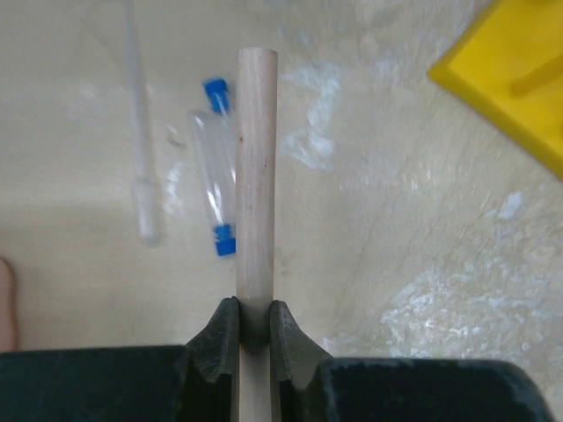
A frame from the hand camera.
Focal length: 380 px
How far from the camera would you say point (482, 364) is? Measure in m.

Close to 0.03 metres.

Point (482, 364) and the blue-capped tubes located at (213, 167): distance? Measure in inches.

Estimated: 8 inches.

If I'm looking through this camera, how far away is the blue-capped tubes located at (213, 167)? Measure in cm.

Depth: 22 centimetres.

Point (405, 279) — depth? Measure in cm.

Somewhere near 22 centimetres.

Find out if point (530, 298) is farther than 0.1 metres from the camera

Yep.

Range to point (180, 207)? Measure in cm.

It's roughly 23 centimetres from the lens.

